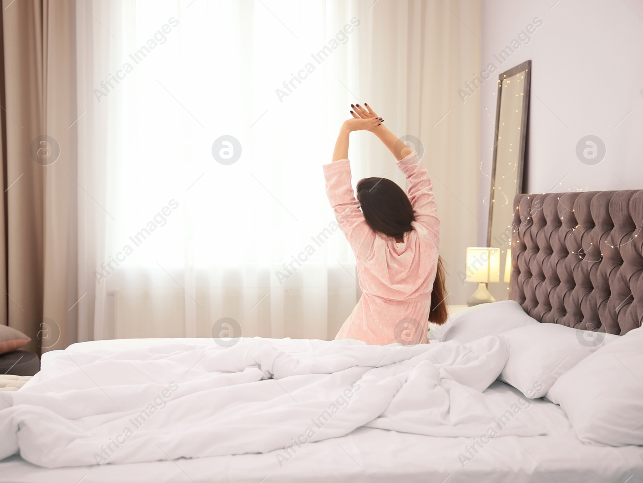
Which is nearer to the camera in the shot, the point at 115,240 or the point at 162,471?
the point at 162,471

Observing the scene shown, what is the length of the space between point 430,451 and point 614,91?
5.62 ft

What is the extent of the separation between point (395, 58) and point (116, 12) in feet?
6.34

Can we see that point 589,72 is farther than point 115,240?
No

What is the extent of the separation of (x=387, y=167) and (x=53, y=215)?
229 centimetres

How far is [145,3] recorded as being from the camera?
3393mm

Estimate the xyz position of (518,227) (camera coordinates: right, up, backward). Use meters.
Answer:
(1.04, 0.08, -2.66)

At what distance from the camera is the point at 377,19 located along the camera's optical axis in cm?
354

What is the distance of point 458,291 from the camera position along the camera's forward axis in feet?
12.3

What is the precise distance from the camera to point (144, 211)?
345cm

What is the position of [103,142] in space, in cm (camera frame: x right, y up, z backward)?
(-148, 67, -339)

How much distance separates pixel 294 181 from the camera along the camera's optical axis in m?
3.55

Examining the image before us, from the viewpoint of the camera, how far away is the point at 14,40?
3262 millimetres

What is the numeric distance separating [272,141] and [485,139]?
1488 millimetres

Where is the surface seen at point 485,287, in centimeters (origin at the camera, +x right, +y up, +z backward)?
(97, -27, -299)

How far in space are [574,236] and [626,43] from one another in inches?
31.5

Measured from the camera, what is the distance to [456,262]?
12.1 feet

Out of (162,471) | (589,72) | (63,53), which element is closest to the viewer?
(162,471)

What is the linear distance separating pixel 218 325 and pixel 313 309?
67 centimetres

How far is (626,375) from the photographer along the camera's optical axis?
55.2 inches

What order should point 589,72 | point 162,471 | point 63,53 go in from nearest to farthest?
point 162,471 → point 589,72 → point 63,53

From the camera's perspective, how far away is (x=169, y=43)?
3431mm

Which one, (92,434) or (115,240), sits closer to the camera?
(92,434)
